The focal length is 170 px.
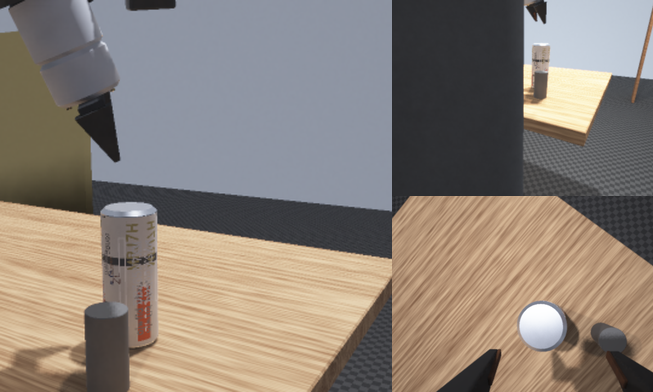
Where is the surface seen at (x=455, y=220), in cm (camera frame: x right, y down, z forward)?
(-14.0, -15.6, 36.3)

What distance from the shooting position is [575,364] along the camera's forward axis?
284 mm

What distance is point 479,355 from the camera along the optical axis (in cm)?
32.8

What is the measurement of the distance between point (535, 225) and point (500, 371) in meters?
0.28

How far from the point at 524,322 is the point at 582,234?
21.4 cm

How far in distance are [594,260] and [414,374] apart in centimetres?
41.9

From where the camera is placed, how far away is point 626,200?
0.96 m

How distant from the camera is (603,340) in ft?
0.70

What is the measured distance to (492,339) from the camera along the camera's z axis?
1.062 feet

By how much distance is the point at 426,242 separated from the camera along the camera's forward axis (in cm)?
37.7

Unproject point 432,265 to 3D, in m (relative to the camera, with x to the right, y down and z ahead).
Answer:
(-0.190, -0.061, 0.369)

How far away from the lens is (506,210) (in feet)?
1.10

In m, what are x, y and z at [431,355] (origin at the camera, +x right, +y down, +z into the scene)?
(-0.182, 0.124, 0.353)

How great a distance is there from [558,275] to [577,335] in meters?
0.11

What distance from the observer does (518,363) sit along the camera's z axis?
30.8cm

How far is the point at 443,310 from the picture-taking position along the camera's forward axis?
1.161ft
